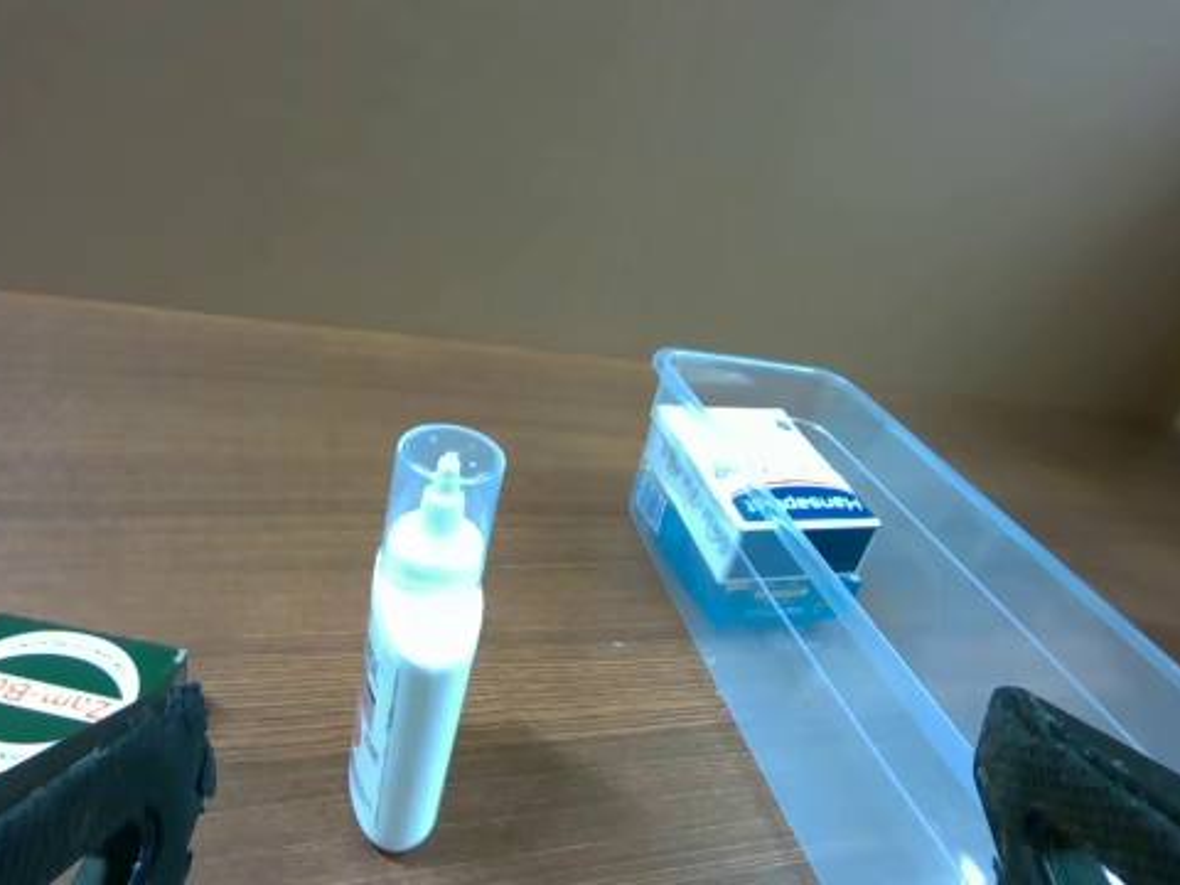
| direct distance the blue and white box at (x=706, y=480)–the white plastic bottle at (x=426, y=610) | 19.1 cm |
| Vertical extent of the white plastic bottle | 14.0 cm |
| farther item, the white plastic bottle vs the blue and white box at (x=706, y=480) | the blue and white box |
